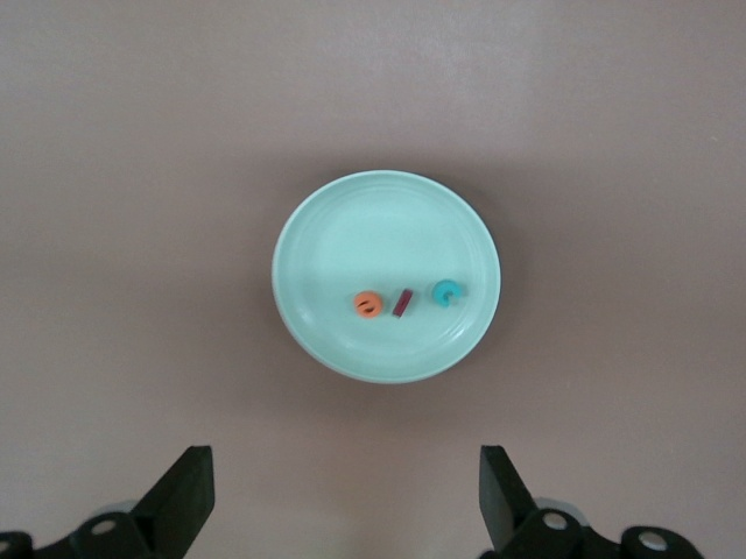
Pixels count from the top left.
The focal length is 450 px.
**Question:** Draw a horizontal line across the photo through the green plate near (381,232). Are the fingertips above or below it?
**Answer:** Below.

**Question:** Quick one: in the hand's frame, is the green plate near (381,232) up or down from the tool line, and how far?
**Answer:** 8.7 cm up.

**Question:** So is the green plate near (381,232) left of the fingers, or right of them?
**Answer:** Right.

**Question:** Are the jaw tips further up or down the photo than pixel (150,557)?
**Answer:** Up.

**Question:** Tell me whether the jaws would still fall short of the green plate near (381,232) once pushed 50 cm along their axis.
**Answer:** No.

